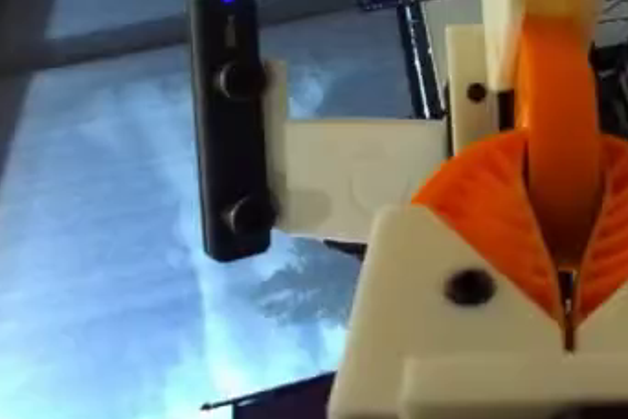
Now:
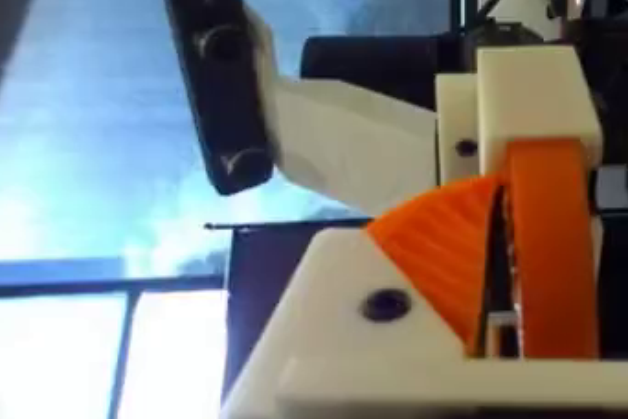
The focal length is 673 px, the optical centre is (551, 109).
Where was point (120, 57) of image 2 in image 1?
[91, 249]
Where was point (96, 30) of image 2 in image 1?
[63, 226]
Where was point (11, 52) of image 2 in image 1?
out of view
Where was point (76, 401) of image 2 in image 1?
out of view
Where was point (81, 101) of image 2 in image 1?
[55, 303]
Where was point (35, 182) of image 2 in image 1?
[12, 401]
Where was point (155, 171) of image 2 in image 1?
[141, 361]
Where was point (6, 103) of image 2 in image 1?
out of view
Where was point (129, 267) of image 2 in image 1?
out of view
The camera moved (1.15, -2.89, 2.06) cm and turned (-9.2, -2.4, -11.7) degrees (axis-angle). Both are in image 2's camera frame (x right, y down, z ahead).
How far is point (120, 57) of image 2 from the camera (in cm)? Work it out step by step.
Match in image 1: (91, 249)
Lens distortion: small
Without the rotation = (91, 249) rotated by (9.2, 2.4, 11.7) degrees = (128, 48)
Parallax in y = 48 - 57 = -9 px, too small to triangulate
Depth by eye ~ 215.1 cm
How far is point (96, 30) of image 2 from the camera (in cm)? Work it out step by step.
Match in image 1: (63, 226)
Lens distortion: small
Without the rotation = (63, 226) rotated by (9.2, 2.4, 11.7) degrees = (104, 21)
Parallax in y = 21 - 30 = -9 px, too small to triangulate
Depth by eye ~ 217.3 cm
